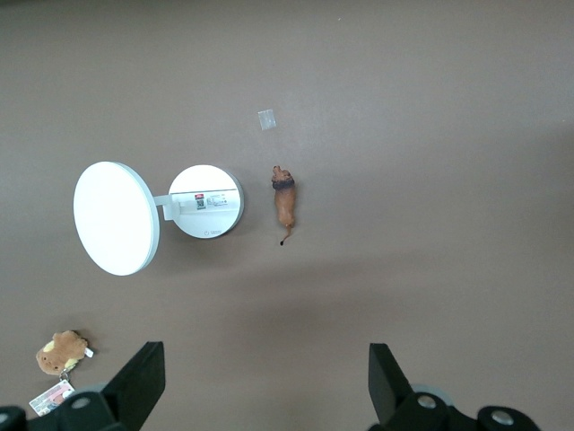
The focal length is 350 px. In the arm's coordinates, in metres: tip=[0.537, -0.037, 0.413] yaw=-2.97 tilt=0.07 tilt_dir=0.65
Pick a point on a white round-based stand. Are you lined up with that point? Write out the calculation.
White round-based stand: at (117, 217)
Spot straight below the gripper: (299, 226)
Gap right in the picture: about -0.175 m
Gap up in the picture: about 0.045 m
Picture right, in the arm's axes = (cos(yaw), sin(yaw)) = (cos(-2.97), sin(-2.97)) = (-0.985, -0.171)
Picture up, in the arm's axes = (-sin(yaw), cos(yaw)) = (0.171, -0.985)
Move = gap right * picture right + gap up * picture up = -0.175 * (-0.985, -0.171) + 0.045 * (0.171, -0.985) = (0.180, -0.014) m
Goal = tip + move = (0.537, -0.037) + (0.180, -0.014) = (0.717, -0.051) m
Length of the move = sqrt(0.180^2 + (-0.014)^2) = 0.181 m
Lined up (within 0.02 m)? 0.181 >= 0.02, so no
